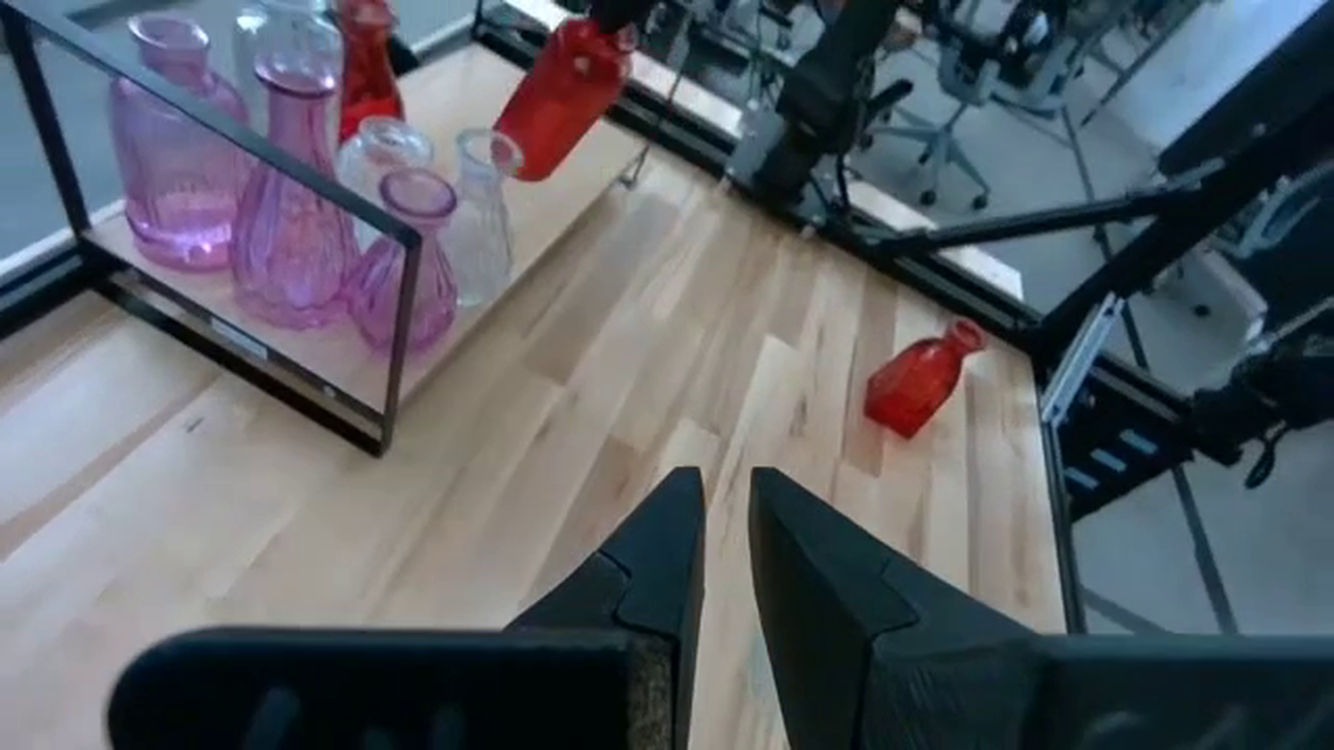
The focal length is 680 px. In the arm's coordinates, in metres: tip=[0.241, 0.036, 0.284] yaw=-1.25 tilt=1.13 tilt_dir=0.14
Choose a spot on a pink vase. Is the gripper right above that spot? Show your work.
Pink vase: pixel (294, 257)
Spot straight below the gripper: below the image
Gap right in the image ≈ -0.153 m
Gap up in the image ≈ 0.233 m
Image right, in the arm's axes = (cos(yaw), sin(yaw)) = (cos(-1.25), sin(-1.25)) = (0.315, -0.949)
Image up, in the arm's axes = (-sin(yaw), cos(yaw)) = (0.949, 0.315)
Move = gap right × image right + gap up × image up = -0.153 × (0.315, -0.949) + 0.233 × (0.949, 0.315) = (0.173, 0.219) m
Goal = tip + move = (0.241, 0.036) + (0.173, 0.219) = (0.414, 0.255) m
Length of the move = √(0.173² + 0.219²) = 0.279 m
Lined up (within 0.02 m)? 0.279 ≥ 0.02, so no
